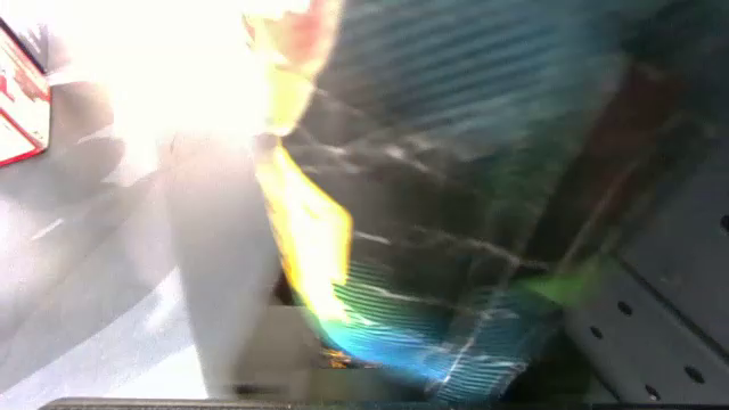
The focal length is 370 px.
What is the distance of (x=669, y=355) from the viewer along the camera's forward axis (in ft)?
0.405

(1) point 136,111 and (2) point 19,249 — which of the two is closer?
(2) point 19,249

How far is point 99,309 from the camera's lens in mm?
197

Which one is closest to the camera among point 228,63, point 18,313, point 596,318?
point 596,318

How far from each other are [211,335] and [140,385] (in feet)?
0.120

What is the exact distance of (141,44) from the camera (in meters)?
0.361

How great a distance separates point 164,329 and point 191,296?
0.066 ft

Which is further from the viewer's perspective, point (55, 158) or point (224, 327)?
point (55, 158)

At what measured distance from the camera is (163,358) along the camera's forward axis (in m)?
0.180

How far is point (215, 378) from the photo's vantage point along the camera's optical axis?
17.3 cm

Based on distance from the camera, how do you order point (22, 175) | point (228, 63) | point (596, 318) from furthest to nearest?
1. point (228, 63)
2. point (22, 175)
3. point (596, 318)

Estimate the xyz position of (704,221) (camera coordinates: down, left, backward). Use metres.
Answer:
(0.005, -0.092, -0.099)

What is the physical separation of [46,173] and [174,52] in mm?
158

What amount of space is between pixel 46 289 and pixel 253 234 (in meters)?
0.116

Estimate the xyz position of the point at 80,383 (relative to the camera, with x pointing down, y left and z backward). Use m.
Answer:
(0.085, 0.134, -0.175)

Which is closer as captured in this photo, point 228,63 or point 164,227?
point 164,227

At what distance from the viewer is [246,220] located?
226 millimetres

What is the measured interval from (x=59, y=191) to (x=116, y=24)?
23.9 centimetres

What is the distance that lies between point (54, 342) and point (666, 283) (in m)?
0.265

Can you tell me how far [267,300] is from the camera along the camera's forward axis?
7.68 inches

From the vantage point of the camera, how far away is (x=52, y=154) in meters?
0.270

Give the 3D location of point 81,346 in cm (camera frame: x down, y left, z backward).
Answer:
(7.2, 14.2, -18.5)

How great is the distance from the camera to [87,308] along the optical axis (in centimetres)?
19.8
